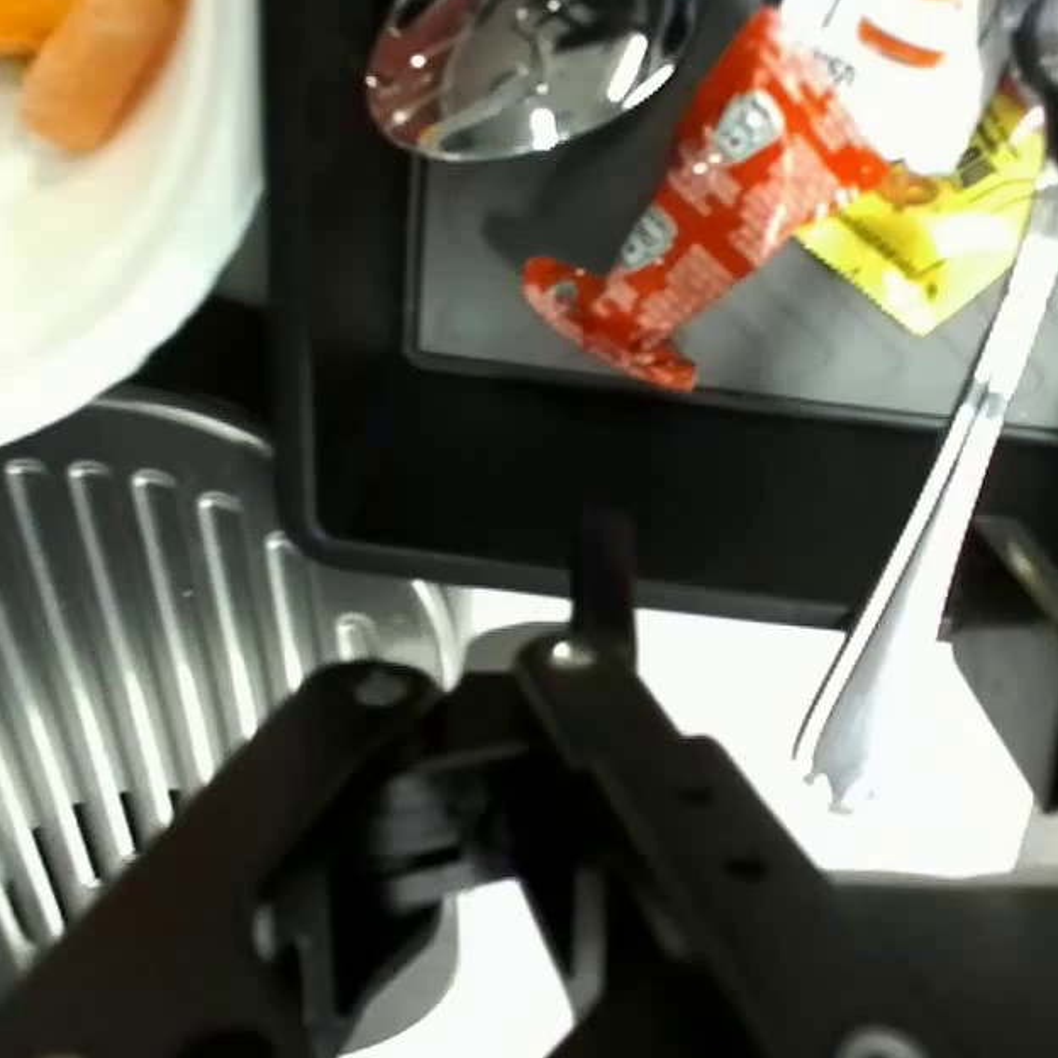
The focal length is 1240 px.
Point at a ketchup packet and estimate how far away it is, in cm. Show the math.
Location: (770, 161)
Opposite edges: (586, 351), (832, 81)
Size in pixels = √((832 - 586)² + (351 - 81)²) = 365 px
Real size ≈ 5.7 cm
Depth = focal length · real size / size in pixels = 1240 · 5.7 / 365 = 19.4 cm
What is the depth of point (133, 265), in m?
0.18
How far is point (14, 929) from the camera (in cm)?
27.9
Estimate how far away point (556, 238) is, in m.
0.21
